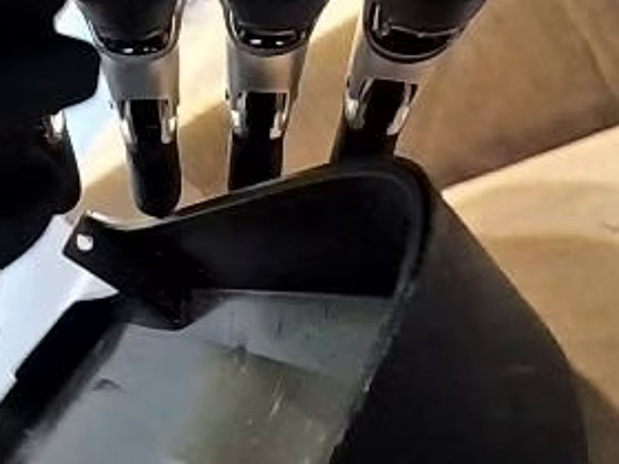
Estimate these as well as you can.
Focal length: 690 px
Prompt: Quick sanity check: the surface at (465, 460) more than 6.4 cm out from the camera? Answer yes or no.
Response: Yes

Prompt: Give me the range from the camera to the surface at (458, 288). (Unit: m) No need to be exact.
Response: 0.11 m

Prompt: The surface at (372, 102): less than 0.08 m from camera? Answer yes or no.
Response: No

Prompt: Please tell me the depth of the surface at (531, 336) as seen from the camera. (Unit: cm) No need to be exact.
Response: 12 cm

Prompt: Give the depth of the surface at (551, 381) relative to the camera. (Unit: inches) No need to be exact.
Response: 5 in

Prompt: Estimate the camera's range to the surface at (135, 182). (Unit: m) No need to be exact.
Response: 0.18 m

